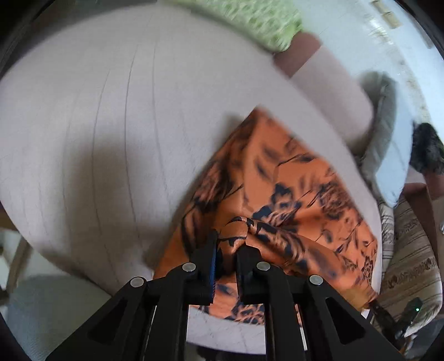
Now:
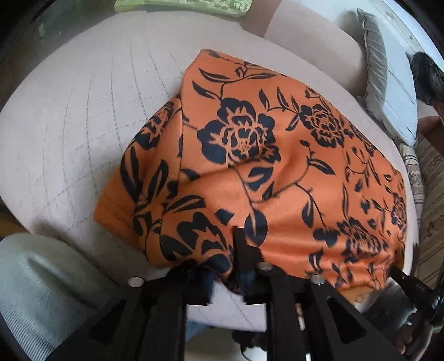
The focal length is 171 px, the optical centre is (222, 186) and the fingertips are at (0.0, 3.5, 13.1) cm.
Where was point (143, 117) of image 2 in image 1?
[192, 168]
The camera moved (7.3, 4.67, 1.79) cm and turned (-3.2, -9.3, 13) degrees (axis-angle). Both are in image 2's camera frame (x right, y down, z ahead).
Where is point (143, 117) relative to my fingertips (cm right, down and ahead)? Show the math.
In image 1: (192, 168)
Lens distortion: too large to triangulate
Depth by eye ≈ 15.0 cm
Right of the camera ≈ -8.0 cm
Down from the camera ≈ -7.0 cm
Offset = (right, down, depth) − fingertips = (-8.0, -7.0, 15.0) − (0.0, 3.5, 13.1) = (-8.0, -10.5, 1.9) cm
Would closing now pinch that exact spot? no
